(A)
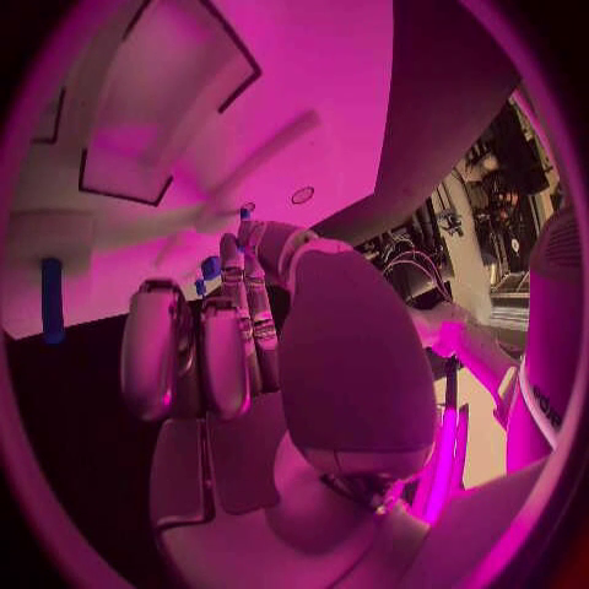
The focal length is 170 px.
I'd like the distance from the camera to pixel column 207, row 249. 0.158 meters
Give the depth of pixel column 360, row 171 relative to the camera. 0.140 meters
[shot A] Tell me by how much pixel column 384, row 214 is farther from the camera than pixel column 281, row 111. 0.261 meters
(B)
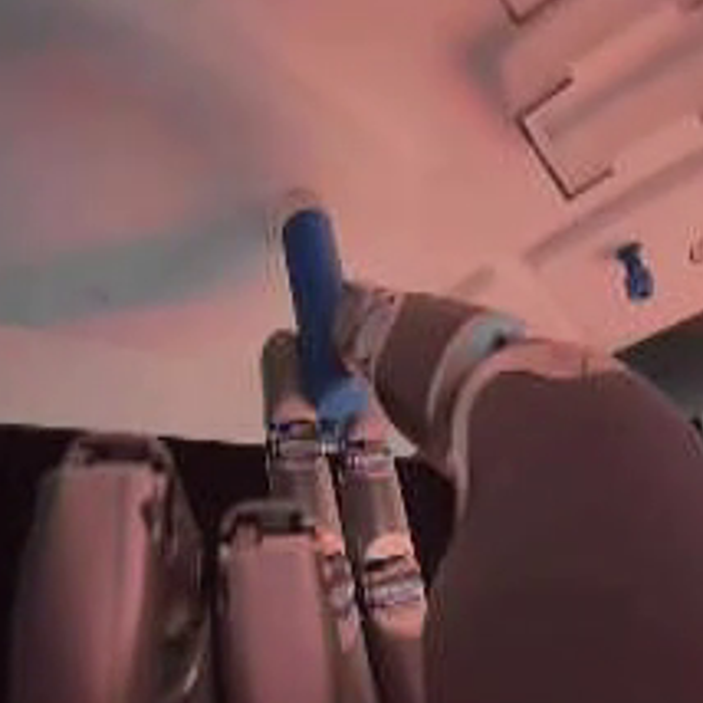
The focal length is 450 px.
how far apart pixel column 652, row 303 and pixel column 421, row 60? 0.198 meters
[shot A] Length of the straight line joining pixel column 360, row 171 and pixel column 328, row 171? 0.043 meters
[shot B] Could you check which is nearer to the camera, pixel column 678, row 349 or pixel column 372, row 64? pixel column 372, row 64
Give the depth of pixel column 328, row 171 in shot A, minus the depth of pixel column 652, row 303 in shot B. -0.103 meters
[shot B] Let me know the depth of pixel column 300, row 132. 0.127 meters
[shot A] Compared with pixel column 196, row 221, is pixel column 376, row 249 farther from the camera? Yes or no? yes
